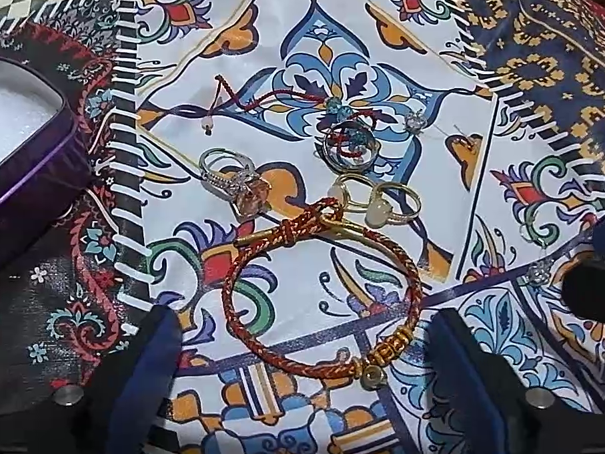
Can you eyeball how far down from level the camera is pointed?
54°
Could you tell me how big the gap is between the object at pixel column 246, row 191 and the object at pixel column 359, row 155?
2.7 cm
